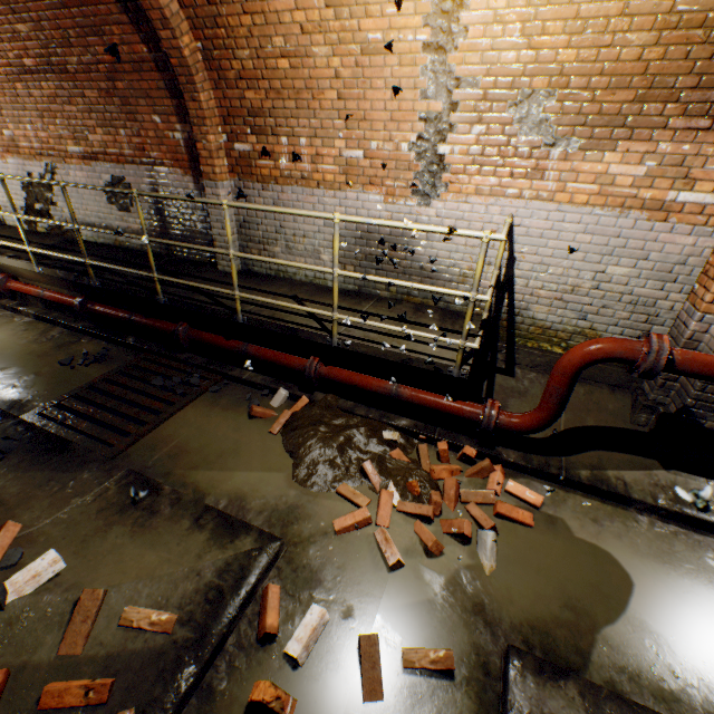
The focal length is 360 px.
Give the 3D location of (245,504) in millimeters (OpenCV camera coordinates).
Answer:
(-981, 1306, 3154)

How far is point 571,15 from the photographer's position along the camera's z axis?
2830 mm

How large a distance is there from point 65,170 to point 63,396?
4482mm

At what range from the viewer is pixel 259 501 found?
3189mm

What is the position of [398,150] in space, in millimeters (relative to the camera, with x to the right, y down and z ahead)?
(469, -2318, 3998)

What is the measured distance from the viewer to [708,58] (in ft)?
8.99

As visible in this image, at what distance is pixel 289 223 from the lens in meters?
4.99

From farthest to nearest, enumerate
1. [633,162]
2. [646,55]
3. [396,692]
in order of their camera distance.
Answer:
1. [633,162]
2. [646,55]
3. [396,692]

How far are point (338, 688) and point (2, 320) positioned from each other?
741cm

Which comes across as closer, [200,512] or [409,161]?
[200,512]

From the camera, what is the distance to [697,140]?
3.05 meters

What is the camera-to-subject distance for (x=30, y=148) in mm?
6277

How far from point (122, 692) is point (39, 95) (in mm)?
7806

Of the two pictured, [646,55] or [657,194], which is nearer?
[646,55]

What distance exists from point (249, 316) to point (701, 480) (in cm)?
493

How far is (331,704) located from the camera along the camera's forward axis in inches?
80.7

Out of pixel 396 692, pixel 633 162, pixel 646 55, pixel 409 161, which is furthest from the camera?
pixel 409 161

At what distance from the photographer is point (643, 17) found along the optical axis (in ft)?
8.87

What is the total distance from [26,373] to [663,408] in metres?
7.59

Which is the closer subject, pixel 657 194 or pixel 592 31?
pixel 592 31

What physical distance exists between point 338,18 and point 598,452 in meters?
5.00

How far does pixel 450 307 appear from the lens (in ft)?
15.2

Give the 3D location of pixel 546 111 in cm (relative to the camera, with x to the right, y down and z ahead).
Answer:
(176, -229, 332)
